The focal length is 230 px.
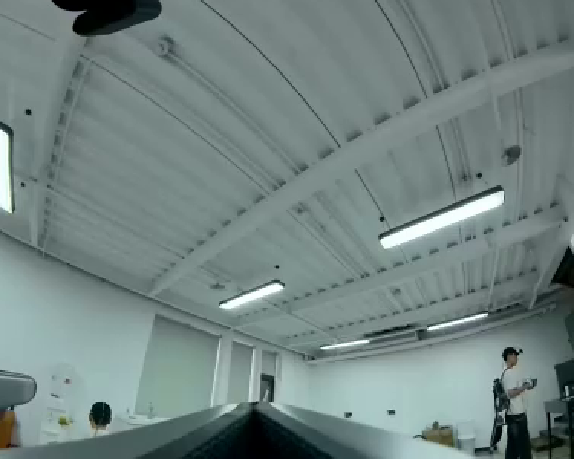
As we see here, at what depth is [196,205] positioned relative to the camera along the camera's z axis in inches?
87.27

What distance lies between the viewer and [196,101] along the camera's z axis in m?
1.51

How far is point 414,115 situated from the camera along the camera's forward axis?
1490 millimetres

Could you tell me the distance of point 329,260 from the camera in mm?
2943

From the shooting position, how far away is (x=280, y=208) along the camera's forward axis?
2011 millimetres

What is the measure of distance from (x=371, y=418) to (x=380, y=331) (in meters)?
2.02

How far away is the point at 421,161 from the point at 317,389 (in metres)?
5.45

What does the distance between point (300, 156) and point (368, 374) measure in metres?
4.98

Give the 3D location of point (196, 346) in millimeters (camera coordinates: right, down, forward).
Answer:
(-1695, 2166, 3751)

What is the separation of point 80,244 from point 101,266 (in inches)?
19.13

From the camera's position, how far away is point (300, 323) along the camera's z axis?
4610 mm

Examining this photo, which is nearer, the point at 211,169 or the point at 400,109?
the point at 400,109

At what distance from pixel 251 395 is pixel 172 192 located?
450.5 cm

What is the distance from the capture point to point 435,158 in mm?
1843

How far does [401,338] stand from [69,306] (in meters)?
6.11

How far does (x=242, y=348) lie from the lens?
15.211ft

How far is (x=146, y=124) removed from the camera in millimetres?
1570

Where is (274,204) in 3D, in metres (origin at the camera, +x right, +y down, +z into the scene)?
(-0.104, -0.221, 2.052)

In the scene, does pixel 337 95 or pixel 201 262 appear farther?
pixel 201 262

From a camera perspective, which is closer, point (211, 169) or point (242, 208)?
point (211, 169)

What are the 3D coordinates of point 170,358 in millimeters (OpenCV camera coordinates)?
(-1975, 2141, 3194)
